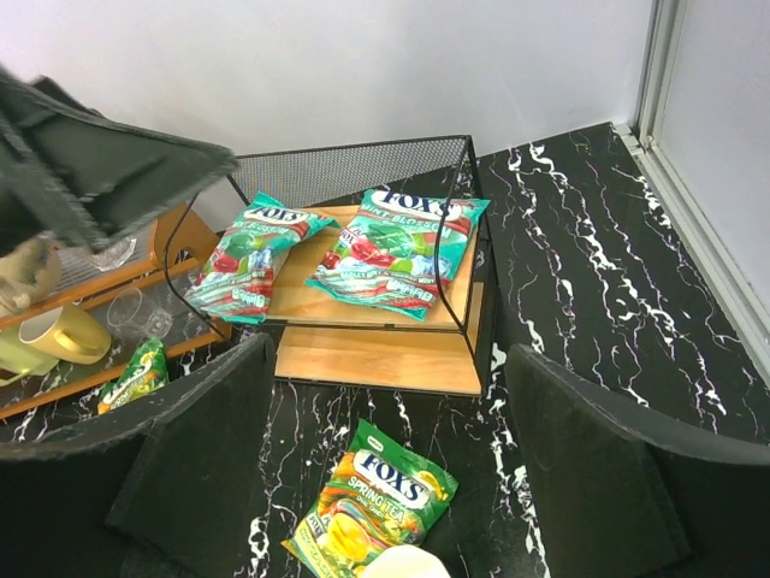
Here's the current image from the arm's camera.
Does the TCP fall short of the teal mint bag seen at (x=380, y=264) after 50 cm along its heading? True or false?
False
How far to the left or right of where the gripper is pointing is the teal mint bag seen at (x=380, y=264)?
0.6 cm to the left
